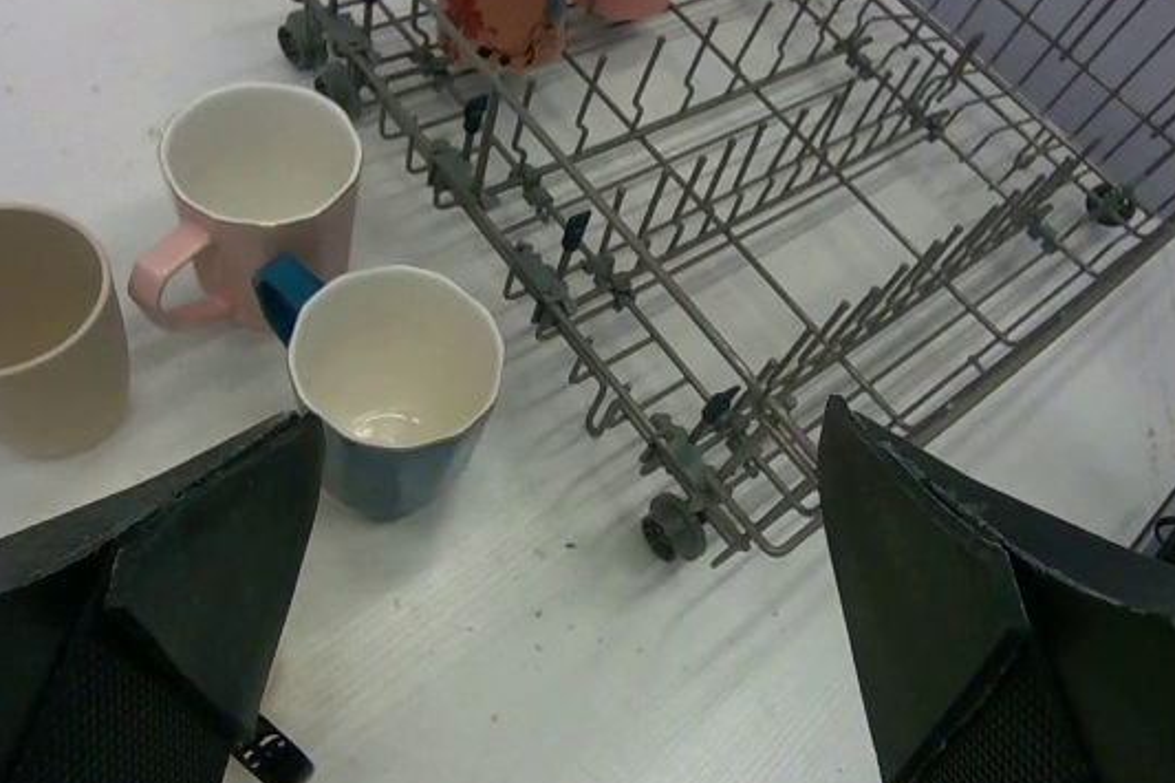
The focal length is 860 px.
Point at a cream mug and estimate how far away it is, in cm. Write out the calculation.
Pixel: (5, 305)
Edge pixels: (9, 206), (9, 446)
Size in the image = 446 − 206 = 240 px
Physical size ≈ 9.8 cm
Depth = focal length × physical size ÷ size in the image = 860 × 9.8 ÷ 240 = 35.1 cm
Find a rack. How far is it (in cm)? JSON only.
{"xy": [779, 195], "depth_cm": 59.0}
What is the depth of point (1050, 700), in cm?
8.0
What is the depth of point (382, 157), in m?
0.526
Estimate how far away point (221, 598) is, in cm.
11.2
